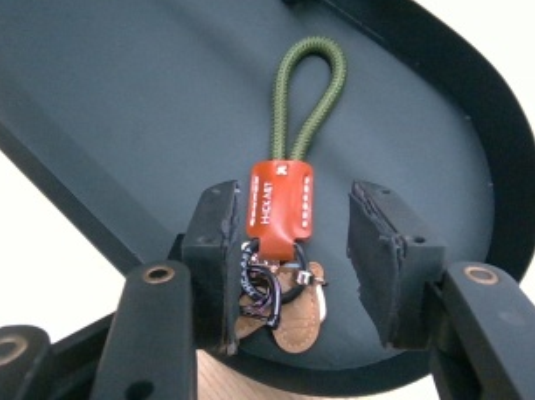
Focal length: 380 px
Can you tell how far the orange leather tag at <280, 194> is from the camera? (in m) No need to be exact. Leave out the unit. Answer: 0.15
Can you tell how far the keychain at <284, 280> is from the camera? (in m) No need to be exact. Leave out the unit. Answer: 0.15
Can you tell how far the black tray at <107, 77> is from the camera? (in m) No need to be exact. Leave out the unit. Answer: 0.18
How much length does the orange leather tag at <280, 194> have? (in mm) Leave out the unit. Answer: 39
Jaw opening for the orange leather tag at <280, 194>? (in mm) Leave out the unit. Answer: 26
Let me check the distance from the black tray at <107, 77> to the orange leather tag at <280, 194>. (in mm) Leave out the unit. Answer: 105
